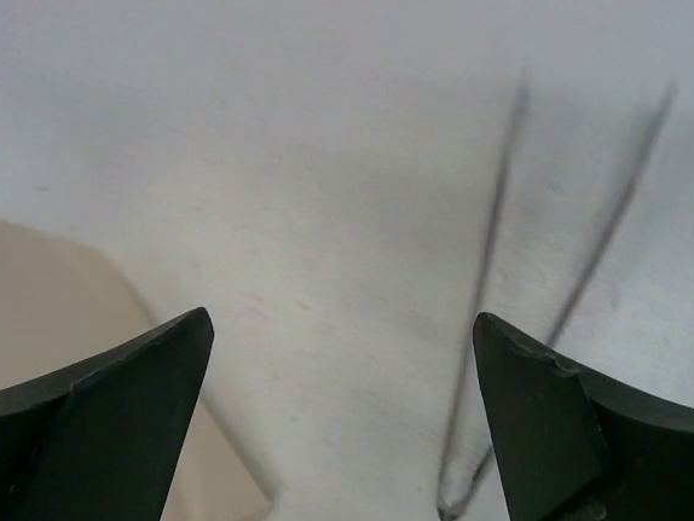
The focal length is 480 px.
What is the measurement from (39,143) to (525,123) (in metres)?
0.46

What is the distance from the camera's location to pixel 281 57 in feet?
1.27

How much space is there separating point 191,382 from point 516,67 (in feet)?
0.95

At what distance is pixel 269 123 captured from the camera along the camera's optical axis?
0.38 meters

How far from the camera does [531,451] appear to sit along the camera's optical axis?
3.87 inches

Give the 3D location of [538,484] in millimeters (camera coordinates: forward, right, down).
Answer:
(94, 39, 46)

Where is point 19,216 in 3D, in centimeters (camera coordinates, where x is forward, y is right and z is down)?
(47.6, -32.5, -4.3)

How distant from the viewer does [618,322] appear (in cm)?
27.0

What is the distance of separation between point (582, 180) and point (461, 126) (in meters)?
0.09

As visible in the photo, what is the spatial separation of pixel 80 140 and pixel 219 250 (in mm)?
204

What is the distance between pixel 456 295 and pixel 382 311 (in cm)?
5.1

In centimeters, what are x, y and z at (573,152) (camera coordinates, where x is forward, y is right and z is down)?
(29.3, 14.3, -6.8)

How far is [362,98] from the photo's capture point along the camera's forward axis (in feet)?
1.16

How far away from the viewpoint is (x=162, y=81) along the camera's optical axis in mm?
431

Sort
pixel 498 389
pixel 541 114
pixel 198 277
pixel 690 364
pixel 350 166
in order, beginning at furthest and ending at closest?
pixel 198 277 → pixel 350 166 → pixel 541 114 → pixel 690 364 → pixel 498 389

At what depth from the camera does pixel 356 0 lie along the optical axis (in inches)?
14.52

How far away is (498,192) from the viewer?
30.7cm

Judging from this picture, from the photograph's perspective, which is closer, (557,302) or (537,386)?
(537,386)

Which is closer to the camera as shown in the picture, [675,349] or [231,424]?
[675,349]

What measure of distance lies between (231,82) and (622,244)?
1.055 ft

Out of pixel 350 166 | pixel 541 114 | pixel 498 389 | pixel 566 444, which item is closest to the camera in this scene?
pixel 566 444

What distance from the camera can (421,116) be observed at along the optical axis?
334 mm
